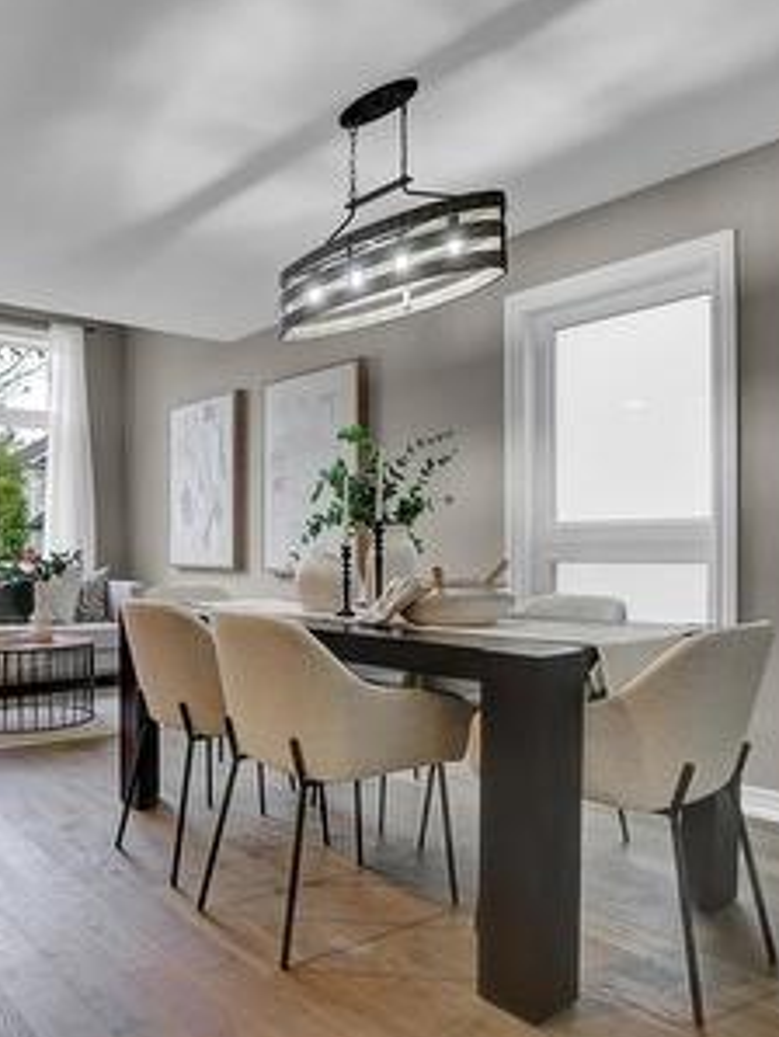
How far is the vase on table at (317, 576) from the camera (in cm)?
281.8
